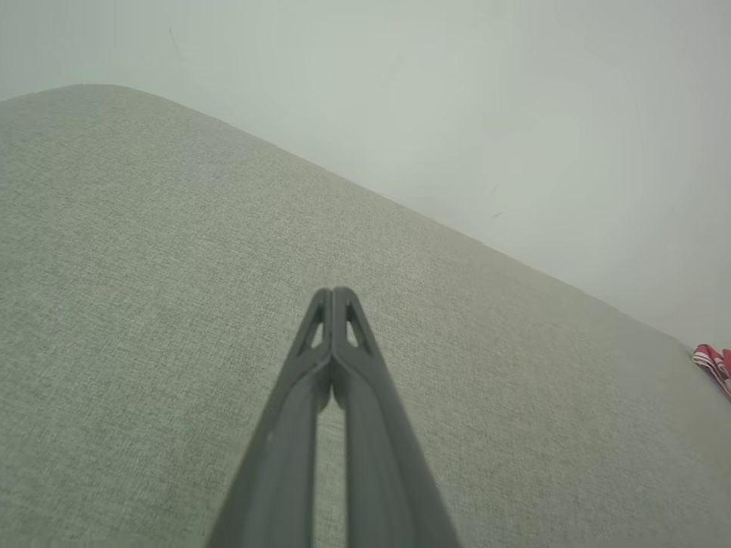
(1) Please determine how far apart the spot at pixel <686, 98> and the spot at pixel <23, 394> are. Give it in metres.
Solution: 0.761
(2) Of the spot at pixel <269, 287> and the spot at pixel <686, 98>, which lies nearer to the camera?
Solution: spot at pixel <269, 287>
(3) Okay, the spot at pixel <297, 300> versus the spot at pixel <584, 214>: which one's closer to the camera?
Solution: spot at pixel <297, 300>
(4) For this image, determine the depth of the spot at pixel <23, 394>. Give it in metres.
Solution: 0.130
